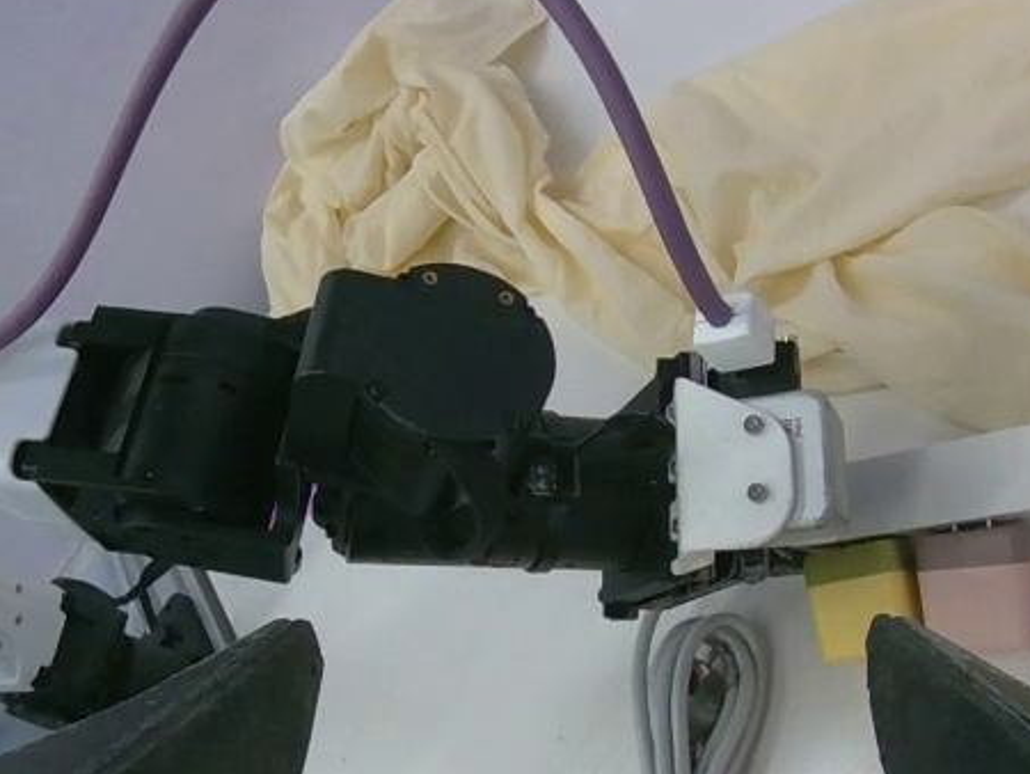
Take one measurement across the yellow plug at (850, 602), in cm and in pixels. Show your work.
True size ≈ 4.2 cm
Edge pixels: (813, 610), (919, 589)
Apparent size = sqrt((919 - 813)^2 + (610 - 589)^2) = 108 px
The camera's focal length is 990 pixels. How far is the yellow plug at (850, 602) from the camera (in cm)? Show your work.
Depth = focal length * true size / apparent size = 990 * 4.2 / 108 = 38.5 cm
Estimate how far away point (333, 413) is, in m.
0.280
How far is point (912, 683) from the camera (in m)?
0.126
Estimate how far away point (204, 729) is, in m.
0.107
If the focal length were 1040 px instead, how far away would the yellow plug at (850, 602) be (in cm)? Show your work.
Depth = focal length * true size / apparent size = 1040 * 4.2 / 108 = 40.4 cm
